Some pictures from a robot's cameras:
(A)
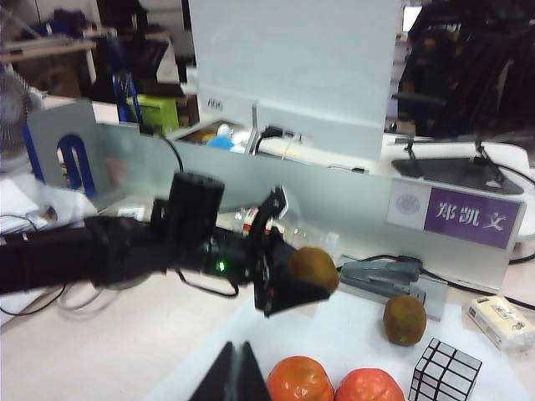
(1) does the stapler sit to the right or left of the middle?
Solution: right
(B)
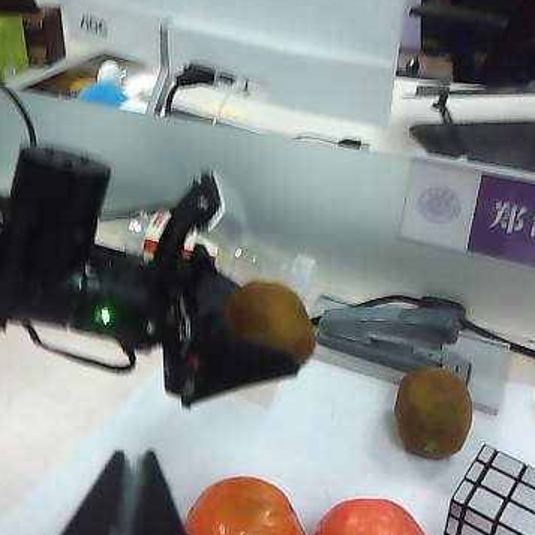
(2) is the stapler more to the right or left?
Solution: right
